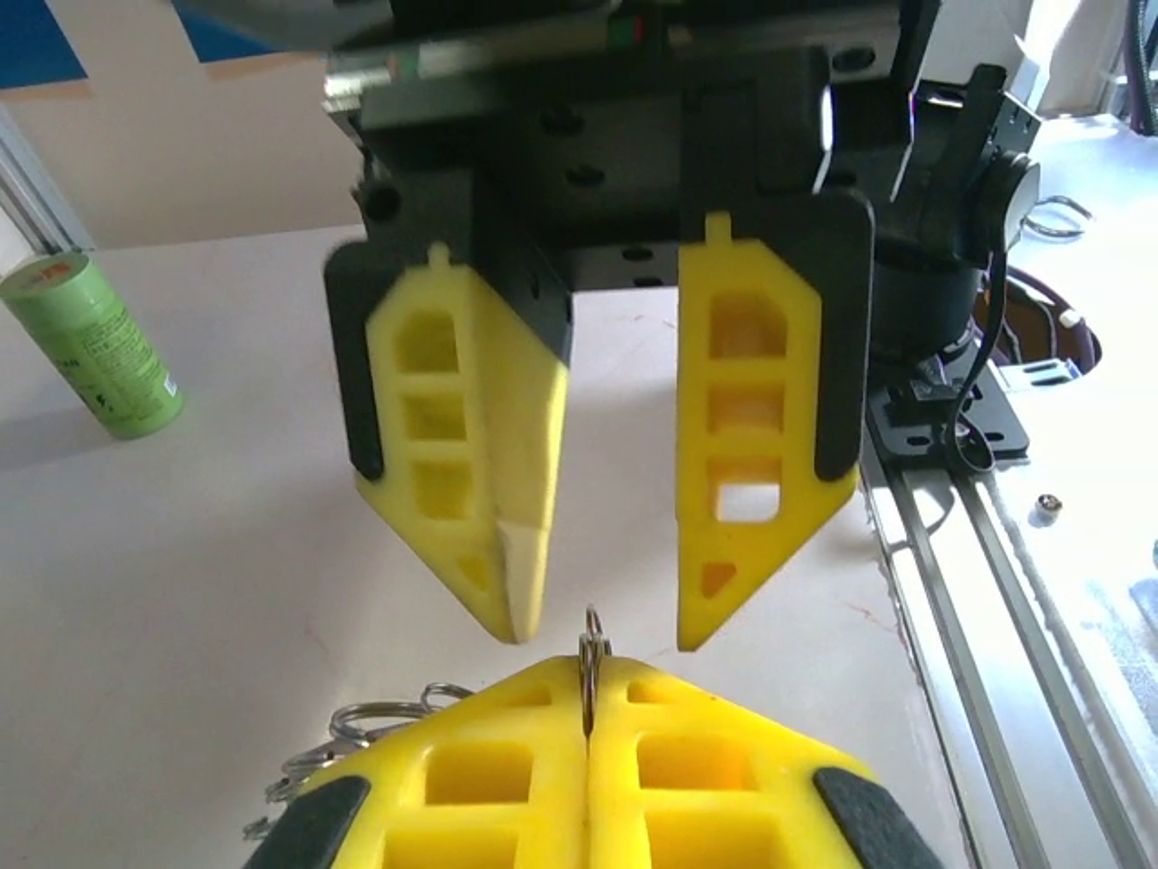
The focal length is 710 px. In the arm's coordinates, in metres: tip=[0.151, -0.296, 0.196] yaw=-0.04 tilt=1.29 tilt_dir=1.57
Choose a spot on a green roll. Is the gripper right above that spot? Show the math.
Green roll: pixel (75, 315)
Spot straight below the gripper: below the picture
Offset right in the picture ~ -0.300 m
Offset up in the picture ~ 0.287 m
Picture right, in the arm's axes = (cos(yaw), sin(yaw)) = (cos(-0.04), sin(-0.04)) = (0.999, -0.040)
Picture up, in the arm's axes = (-sin(yaw), cos(yaw)) = (0.040, 0.999)
Move = offset right * picture right + offset up * picture up = -0.300 * (0.999, -0.040) + 0.287 * (0.040, 0.999) = (-0.288, 0.299) m
Target = tip + move = (0.151, -0.296) + (-0.288, 0.299) = (-0.137, 0.003) m
Distance to move = sqrt((-0.288)**2 + 0.299**2) = 0.415 m
Lined up (within 0.02 m)? 0.415 >= 0.02, so no
